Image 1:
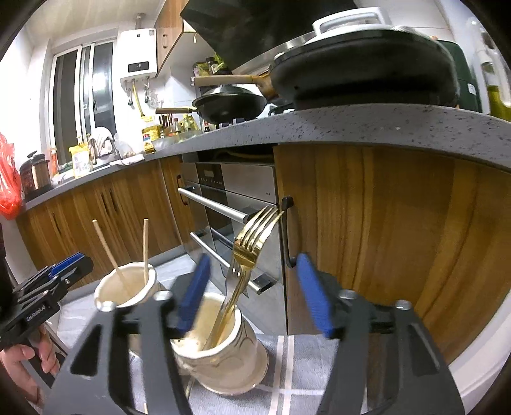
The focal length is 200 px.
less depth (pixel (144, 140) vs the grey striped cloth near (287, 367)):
the grey striped cloth near (287, 367)
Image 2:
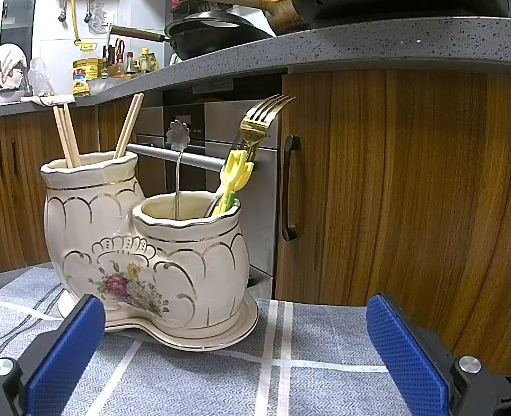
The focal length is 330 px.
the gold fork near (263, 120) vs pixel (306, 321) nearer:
the gold fork near (263, 120)
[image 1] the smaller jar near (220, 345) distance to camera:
0.13 meters
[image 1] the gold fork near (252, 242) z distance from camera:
0.16 meters
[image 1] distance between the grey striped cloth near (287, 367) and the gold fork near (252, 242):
0.19 meters
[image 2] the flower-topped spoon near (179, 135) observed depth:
0.29 meters
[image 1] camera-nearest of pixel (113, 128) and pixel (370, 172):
pixel (370, 172)
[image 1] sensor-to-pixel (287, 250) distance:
0.38 meters
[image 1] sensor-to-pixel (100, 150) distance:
1.14 meters
